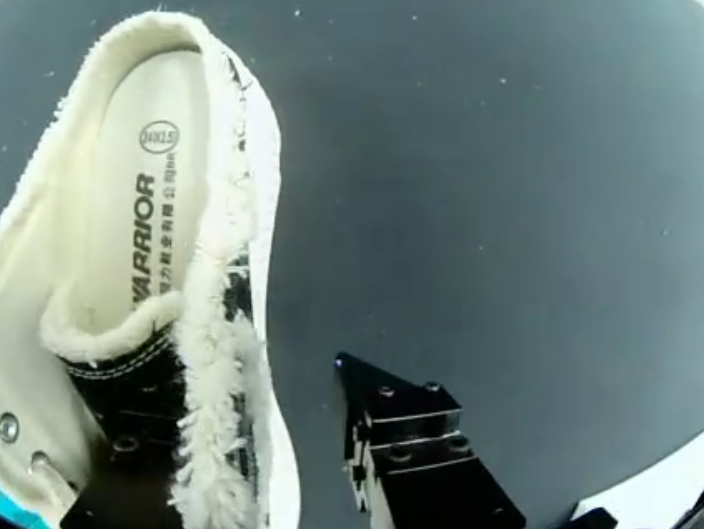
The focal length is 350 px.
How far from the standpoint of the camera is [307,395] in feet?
0.461

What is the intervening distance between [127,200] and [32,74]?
13.6 centimetres

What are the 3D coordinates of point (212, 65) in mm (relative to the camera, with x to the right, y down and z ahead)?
(-39, -59, 86)

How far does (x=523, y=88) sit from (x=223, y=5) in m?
0.145

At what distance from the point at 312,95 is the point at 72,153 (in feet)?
0.310

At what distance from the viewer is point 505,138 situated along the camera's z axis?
13.7cm

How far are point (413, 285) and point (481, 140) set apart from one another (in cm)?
6.7

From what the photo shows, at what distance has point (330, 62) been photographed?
0.129 meters

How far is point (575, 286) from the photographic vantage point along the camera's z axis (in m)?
0.145

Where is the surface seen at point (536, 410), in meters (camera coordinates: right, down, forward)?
(0.096, 0.074, 0.150)

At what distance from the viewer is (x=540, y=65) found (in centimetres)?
13.6

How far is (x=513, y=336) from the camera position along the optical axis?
0.473 ft

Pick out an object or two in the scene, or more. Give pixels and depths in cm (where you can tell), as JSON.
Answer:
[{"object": "black tongue", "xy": [127, 381]}, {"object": "shoe", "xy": [165, 243]}, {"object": "pale insole", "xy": [137, 202], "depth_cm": 9.9}]

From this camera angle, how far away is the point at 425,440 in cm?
8.2

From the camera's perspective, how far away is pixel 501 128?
5.37 inches
